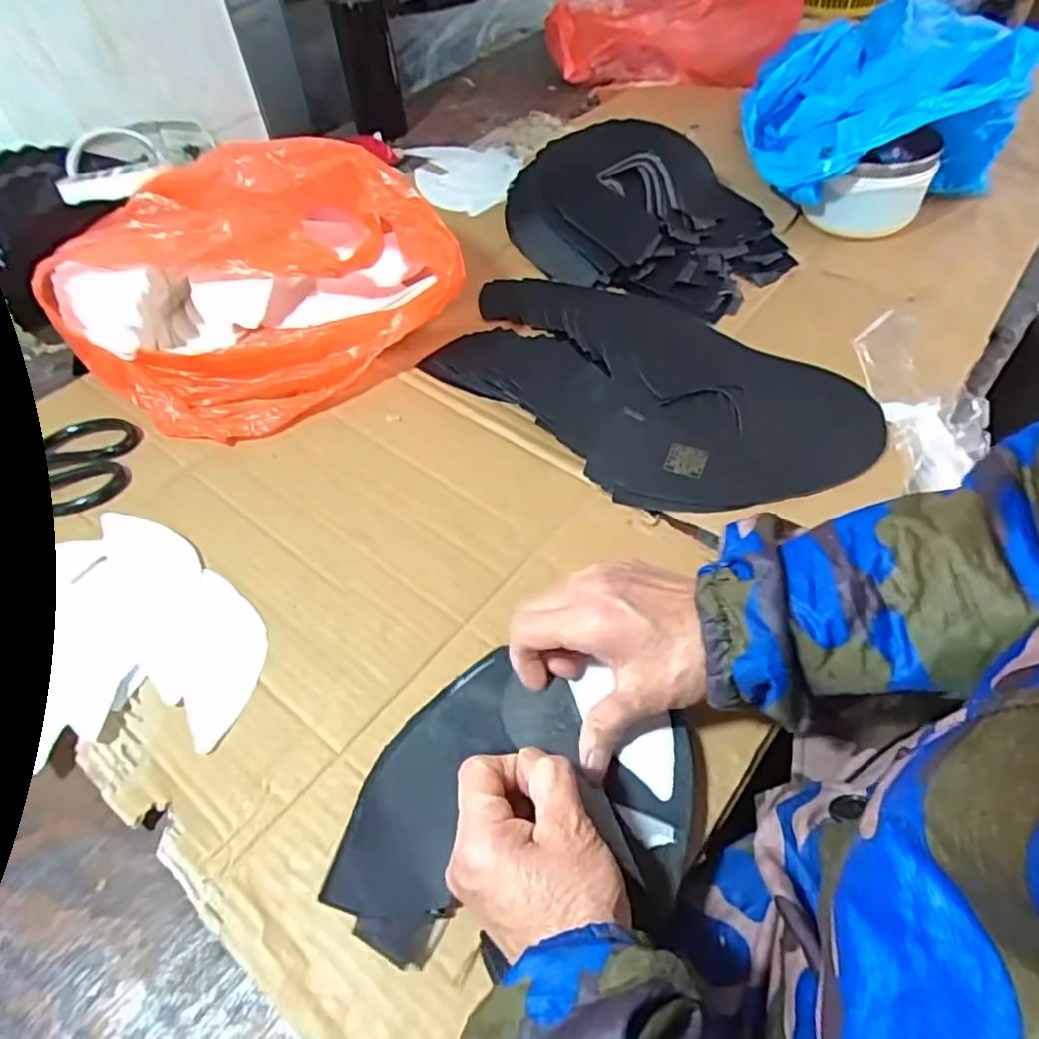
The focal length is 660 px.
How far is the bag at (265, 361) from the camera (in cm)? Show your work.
Opposite edges: (116, 394), (404, 177)
True span ~ 31.3 cm
Span in pixels = sqrt((404 - 116)**2 + (394 - 177)**2) = 361 px
Depth = focal length * true span / span in pixels = 660 * 31.3 / 361 = 57.2 cm
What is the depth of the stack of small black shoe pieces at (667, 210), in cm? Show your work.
Opposite edges: (554, 140), (730, 315)
True span ~ 26.1 cm
Span in pixels = sqrt((730 - 554)**2 + (315 - 140)**2) = 248 px
Depth = focal length * true span / span in pixels = 660 * 26.1 / 248 = 69.5 cm
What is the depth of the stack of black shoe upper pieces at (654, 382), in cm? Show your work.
Opposite edges: (477, 299), (877, 461)
True span ~ 36.9 cm
Span in pixels = sqrt((877 - 477)**2 + (461 - 299)**2) = 432 px
Depth = focal length * true span / span in pixels = 660 * 36.9 / 432 = 56.4 cm
